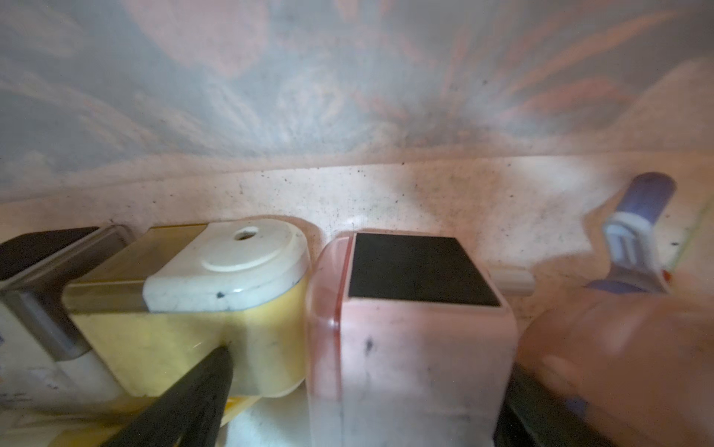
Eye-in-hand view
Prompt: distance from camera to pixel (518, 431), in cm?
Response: about 7.8 cm

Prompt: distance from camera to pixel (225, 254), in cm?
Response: about 10.3 cm

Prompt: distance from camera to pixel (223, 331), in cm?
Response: about 9.6 cm

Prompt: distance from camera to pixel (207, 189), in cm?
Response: about 13.0 cm

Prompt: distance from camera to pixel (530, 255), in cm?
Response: about 12.8 cm

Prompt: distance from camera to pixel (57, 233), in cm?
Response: about 13.1 cm

